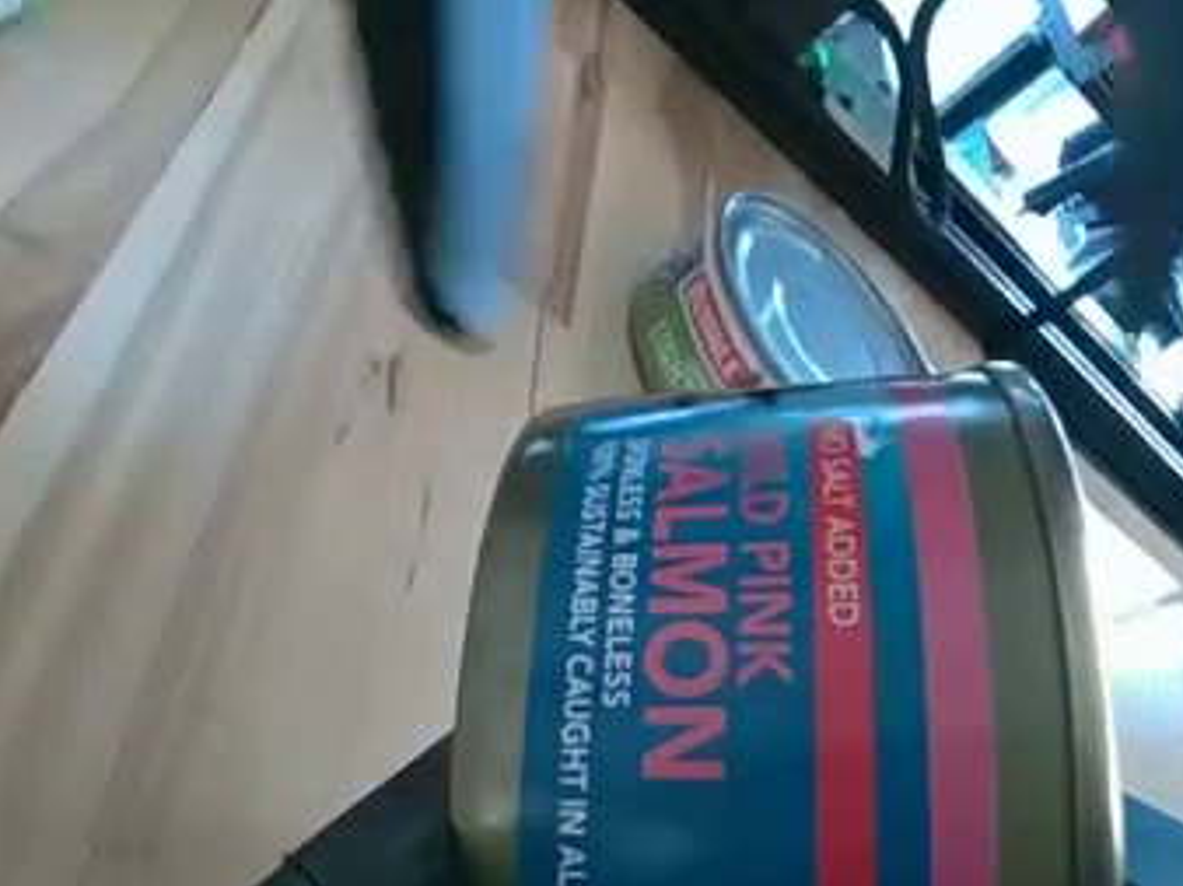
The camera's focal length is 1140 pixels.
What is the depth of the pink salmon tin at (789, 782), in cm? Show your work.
Physical span ≈ 4.4 cm
Opposite edges: (453, 782), (1114, 782)
Apparent span = 1114 − 453 = 661 px
Distance from the camera = focal length × physical span ÷ apparent span = 1140 × 4.4 ÷ 661 = 7.6 cm
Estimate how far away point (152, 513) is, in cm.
16.4
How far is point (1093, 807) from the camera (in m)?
0.07
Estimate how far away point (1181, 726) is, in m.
0.43
